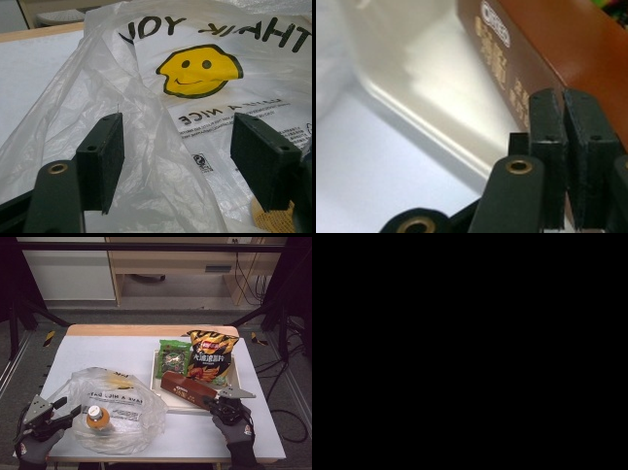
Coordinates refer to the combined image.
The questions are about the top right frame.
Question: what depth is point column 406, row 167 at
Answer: 19.3 cm

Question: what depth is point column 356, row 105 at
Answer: 22.8 cm

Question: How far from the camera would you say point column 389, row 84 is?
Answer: 20.9 cm

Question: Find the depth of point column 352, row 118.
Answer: 22.3 cm

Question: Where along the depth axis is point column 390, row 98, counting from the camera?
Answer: 19.4 cm

